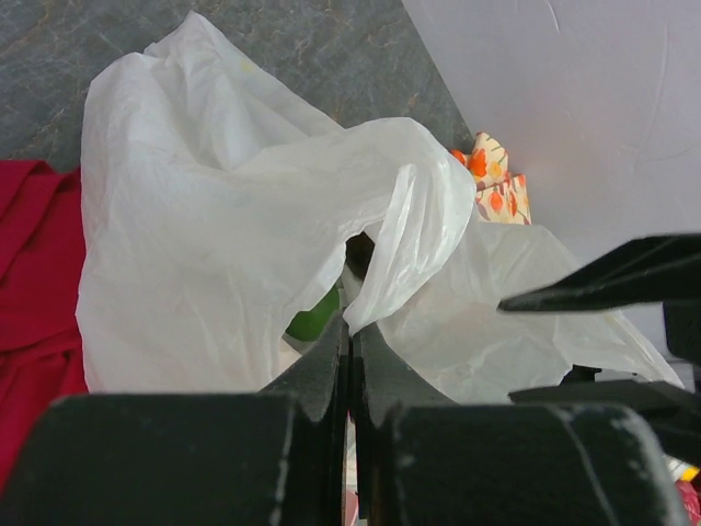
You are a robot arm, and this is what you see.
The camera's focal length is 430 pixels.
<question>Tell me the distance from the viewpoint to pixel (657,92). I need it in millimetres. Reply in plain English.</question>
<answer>Approximately 573 millimetres.</answer>
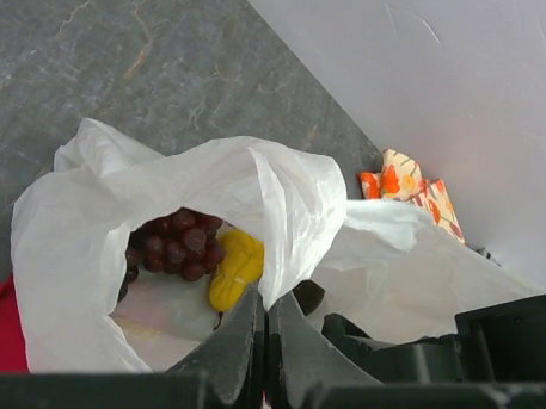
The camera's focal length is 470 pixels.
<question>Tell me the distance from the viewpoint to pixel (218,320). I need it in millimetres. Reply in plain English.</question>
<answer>Approximately 478 millimetres.</answer>
